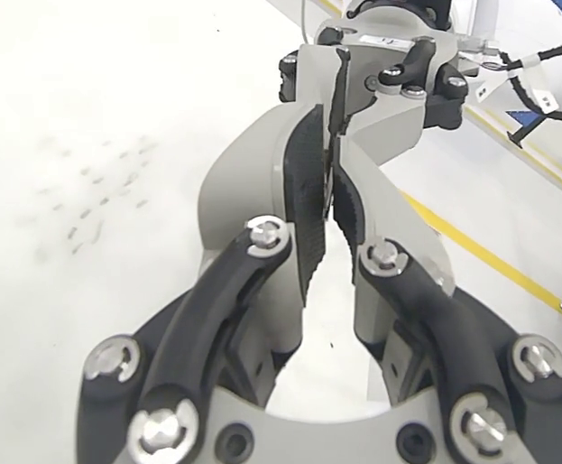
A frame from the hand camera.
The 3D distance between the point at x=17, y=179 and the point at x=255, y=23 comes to 41 cm.
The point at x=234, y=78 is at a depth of 45 cm.
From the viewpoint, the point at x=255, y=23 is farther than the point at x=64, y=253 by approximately 30 cm.
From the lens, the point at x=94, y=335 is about 25 cm away.
